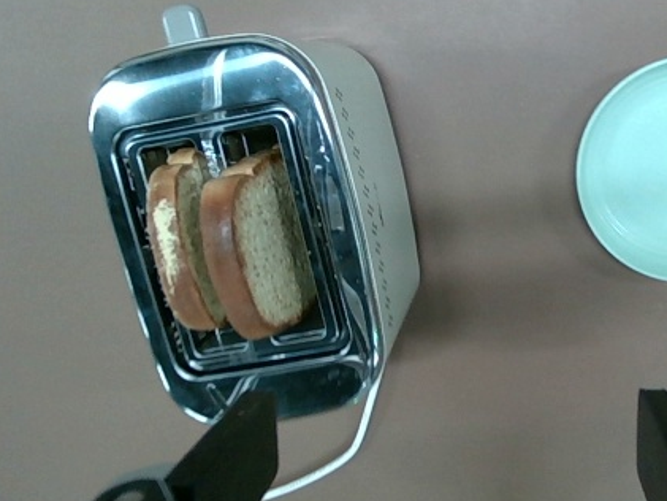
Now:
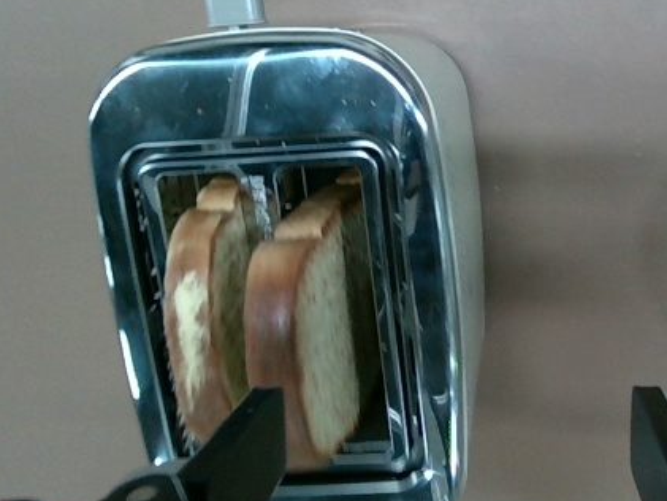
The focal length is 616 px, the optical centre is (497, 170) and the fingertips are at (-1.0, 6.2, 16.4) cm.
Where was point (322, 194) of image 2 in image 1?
[258, 152]
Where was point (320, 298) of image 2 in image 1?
[256, 216]
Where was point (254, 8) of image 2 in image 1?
[199, 30]
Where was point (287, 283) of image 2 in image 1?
[227, 200]
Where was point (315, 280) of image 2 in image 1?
[250, 202]
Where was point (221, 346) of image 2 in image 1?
[188, 249]
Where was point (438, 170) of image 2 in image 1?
[330, 121]
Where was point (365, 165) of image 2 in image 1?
[278, 123]
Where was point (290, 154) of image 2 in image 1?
[228, 122]
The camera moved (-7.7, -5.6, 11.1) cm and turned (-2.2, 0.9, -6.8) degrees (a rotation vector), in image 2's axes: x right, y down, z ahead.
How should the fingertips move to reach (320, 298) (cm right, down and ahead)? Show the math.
Same point in image 1: (256, 216)
Lens distortion: small
Without the rotation = (256, 216) rotated by (2.2, -0.9, 6.8) degrees = (243, 163)
Disparity in y = 163 - 298 = -135 px
Pixels from centre = 163 - 170 = -7 px
Depth = (focal length × move down - pixels from centre × move ahead) / disparity = (616 × (-5.6) - (-7) × 11.1) / (-135) = (-3449.6 - (-77.7)) / (-135) = -3371.9 / (-135) = 25.0 cm
Right of the camera = (x - centre x) × depth / focal length = (320 - 497) × 25.0 / 616 = -7.2 cm
Down from the camera = (y - centre y) × depth / focal length = (298 - 170) × 25.0 / 616 = 5.2 cm
From the fingertips = (right, down, depth) - fingertips = (-7.2, 5.2, 25.0) - (-1.0, 6.2, 16.4) = (-6.2, -1.0, 8.6) cm
Is that point where the fingertips would close? no
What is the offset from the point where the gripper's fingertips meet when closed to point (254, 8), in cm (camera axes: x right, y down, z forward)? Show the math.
Same point in image 1: (199, 30)
Lens distortion: small
Without the rotation = (199, 30) rotated by (2.2, -0.9, 6.8) degrees = (204, -32)
Disparity in x = 204 - 254 = -50 px
Pixels from centre = 204 - 497 = -293 px
Depth = (focal length × move right - pixels from centre × move ahead) / disparity = (616 × (-7.7) - (-293) × 11.1) / (-50) = (-4743.2 - (-3252.3)) / (-50) = -1490.9 / (-50) = 29.8 cm
Right of the camera ≈ -11.9 cm
Down from the camera ≈ -7.9 cm
From the fingertips = (right, down, depth) - fingertips = (-11.9, -7.9, 29.8) - (-1.0, 6.2, 16.4) = (-10.9, -14.1, 13.4) cm
Is that point where the fingertips would close? no
